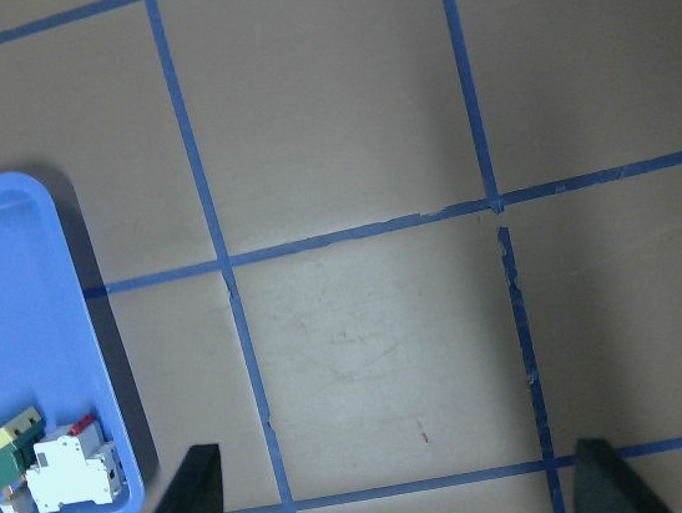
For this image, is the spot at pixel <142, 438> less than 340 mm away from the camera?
no
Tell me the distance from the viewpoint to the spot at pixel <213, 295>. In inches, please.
20.0 in
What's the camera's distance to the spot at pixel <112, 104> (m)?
0.484 m
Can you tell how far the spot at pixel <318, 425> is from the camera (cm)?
52.3 cm
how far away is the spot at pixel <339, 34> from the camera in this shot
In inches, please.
17.9 in
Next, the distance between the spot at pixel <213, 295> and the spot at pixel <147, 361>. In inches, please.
3.5 in
